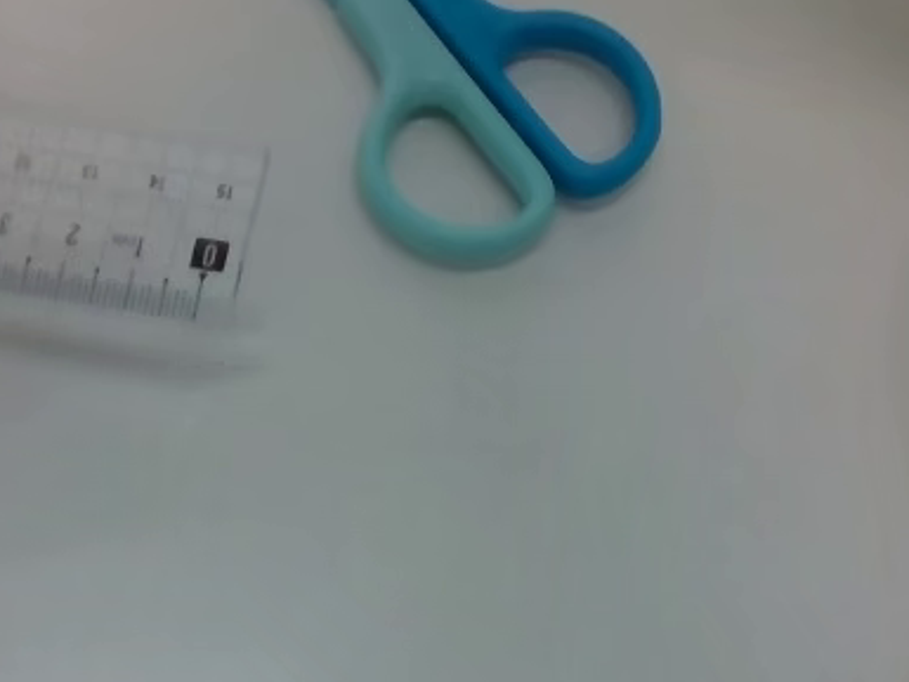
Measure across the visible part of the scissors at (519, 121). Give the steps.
Physical size ≈ 4.9 cm
Edge pixels: (367, 121), (659, 121)
Size in pixels = 659 − 367 = 292 px
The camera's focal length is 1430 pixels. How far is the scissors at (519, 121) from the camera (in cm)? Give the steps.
Depth = focal length × physical size / size in pixels = 1430 × 4.9 / 292 = 24.0 cm
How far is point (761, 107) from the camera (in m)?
0.251
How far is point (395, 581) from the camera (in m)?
0.216
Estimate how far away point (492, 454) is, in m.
0.225
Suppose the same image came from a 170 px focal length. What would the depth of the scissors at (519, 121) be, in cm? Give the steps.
Depth = focal length × physical size / size in pixels = 170 × 4.9 / 292 = 2.9 cm
